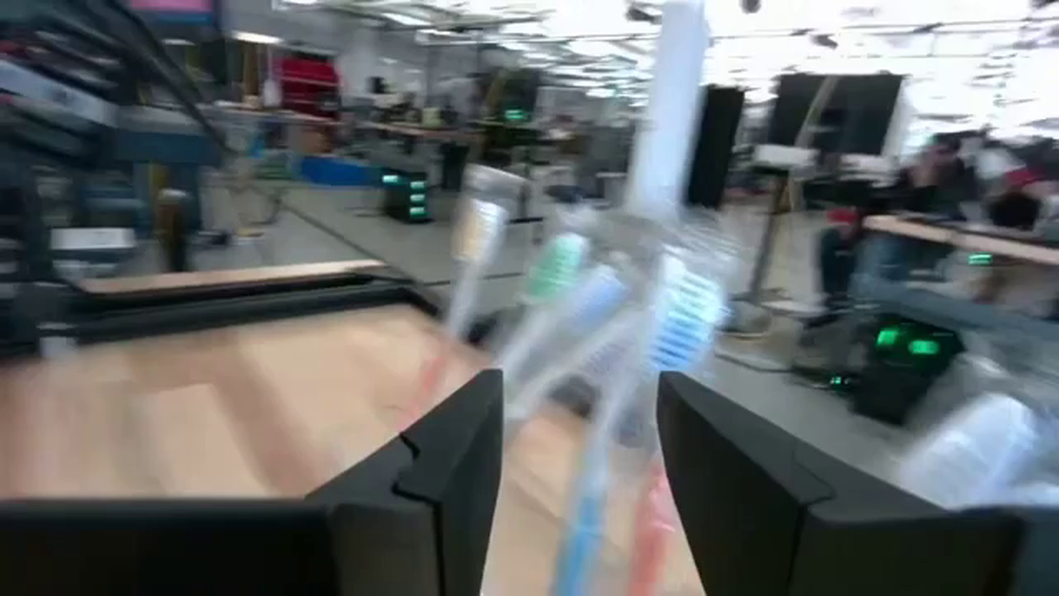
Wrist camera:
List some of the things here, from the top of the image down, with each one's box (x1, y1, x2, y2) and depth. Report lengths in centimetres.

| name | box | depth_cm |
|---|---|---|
| black monitor | [478, 68, 543, 124] | 493.1 |
| black monitor | [766, 73, 903, 156] | 302.0 |
| blue bin | [299, 156, 381, 187] | 520.8 |
| clear plastic packaged toothbrush | [407, 166, 525, 422] | 25.5 |
| black computer tower | [381, 167, 432, 223] | 493.2 |

